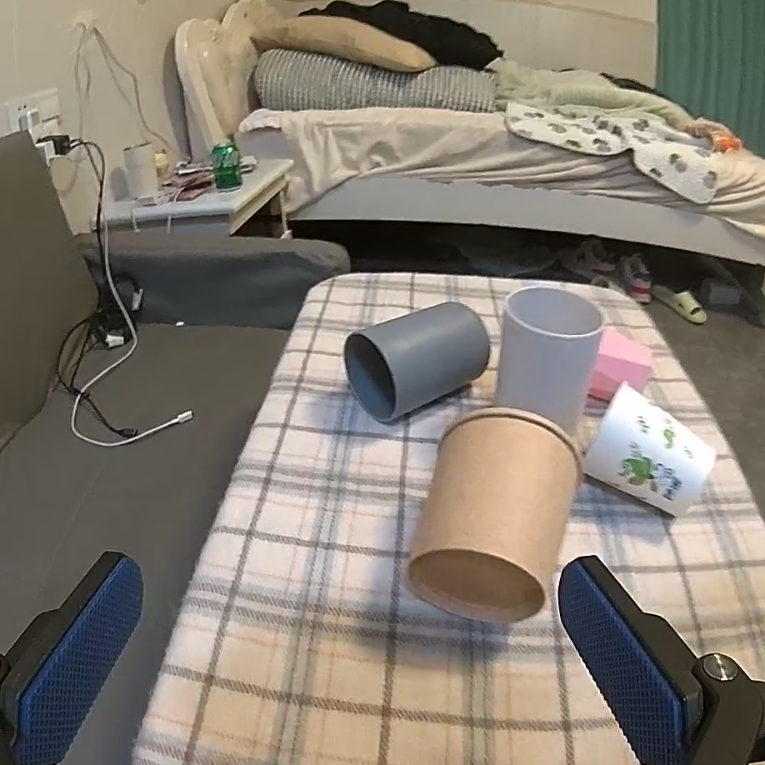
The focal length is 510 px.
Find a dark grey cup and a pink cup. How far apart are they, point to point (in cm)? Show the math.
Dark grey cup: pixel (414, 359), depth ≈ 36.4 cm
Pink cup: pixel (617, 364), depth ≈ 36.8 cm
Offset across the image ≈ 16.6 cm
Depth offset = 36.8 − 36.4 = 0.4 cm
Distance = √(offset across the image² + depth offset²) = √(16.6² + 0.4²) = 16.6 cm
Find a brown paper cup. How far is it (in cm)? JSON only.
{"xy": [492, 508], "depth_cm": 23.0}
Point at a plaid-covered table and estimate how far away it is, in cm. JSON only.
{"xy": [450, 717], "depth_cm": 21.8}
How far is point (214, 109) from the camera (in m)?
1.383
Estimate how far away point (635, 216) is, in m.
1.337
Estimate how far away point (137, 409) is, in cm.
74.8
